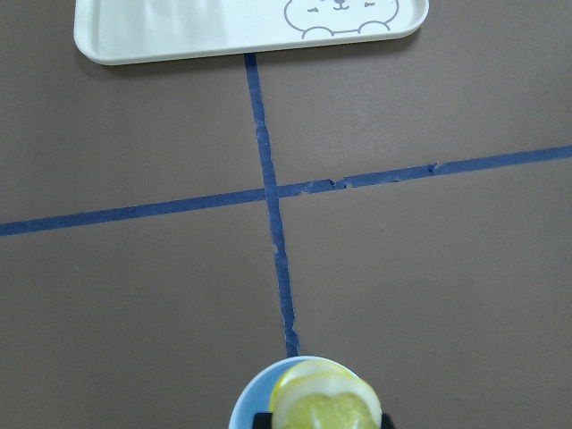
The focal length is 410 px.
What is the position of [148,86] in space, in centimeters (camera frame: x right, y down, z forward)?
(-11.7, -10.7, 35.0)

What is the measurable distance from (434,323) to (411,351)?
0.026 metres

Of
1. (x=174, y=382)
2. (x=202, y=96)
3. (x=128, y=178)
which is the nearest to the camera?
(x=174, y=382)

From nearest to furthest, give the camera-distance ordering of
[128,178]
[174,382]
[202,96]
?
[174,382]
[128,178]
[202,96]

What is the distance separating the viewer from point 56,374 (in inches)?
11.22

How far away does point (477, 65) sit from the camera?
0.354m

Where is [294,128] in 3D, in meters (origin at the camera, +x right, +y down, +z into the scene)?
(0.006, -0.069, 0.338)

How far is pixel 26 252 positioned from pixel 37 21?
214 millimetres

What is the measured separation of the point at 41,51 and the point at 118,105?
3.64 inches

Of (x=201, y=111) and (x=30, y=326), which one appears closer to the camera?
(x=30, y=326)

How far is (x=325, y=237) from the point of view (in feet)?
1.022

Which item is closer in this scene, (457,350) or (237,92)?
(457,350)

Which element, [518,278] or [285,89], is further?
[285,89]

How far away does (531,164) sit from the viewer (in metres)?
0.327

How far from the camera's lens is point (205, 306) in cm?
29.8

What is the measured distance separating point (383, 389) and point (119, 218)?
0.229 metres

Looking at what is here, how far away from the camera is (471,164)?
32.8 centimetres

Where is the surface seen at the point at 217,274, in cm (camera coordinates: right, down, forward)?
(-5.1, 4.5, 30.4)

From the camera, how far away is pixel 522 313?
29.5 centimetres

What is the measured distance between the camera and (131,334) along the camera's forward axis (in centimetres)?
29.3

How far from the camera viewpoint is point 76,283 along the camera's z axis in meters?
0.303

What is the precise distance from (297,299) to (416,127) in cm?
17.0

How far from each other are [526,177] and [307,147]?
17.4cm
